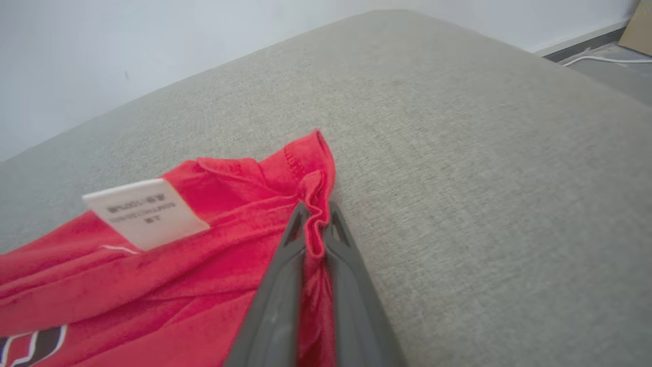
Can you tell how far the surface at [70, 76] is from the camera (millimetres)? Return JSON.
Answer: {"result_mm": 386}
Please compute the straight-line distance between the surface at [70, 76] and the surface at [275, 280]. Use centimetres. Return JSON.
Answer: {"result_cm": 54.9}
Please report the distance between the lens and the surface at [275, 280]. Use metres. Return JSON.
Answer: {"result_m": 0.066}
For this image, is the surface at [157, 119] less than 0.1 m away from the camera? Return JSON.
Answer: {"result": false}
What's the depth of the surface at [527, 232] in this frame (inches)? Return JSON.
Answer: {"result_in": 3.7}
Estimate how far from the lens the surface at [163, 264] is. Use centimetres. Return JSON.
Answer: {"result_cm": 10.6}
